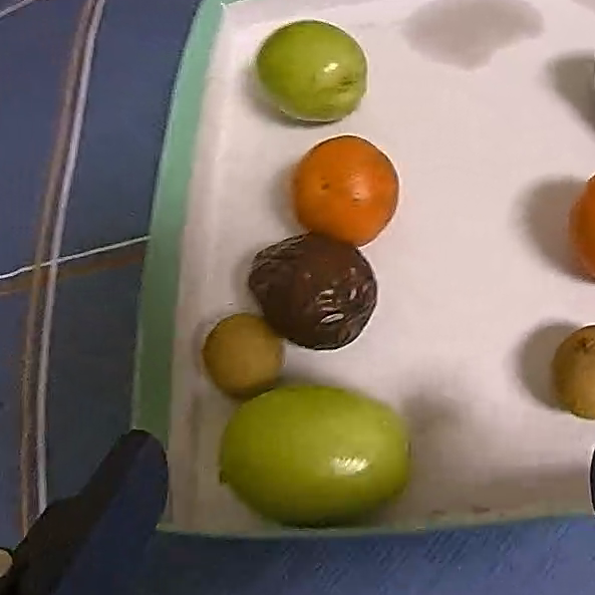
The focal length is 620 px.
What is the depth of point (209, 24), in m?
0.25
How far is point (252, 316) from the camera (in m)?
0.18
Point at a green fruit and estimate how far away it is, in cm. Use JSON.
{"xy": [313, 455], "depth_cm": 14.6}
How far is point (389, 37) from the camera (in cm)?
24.8
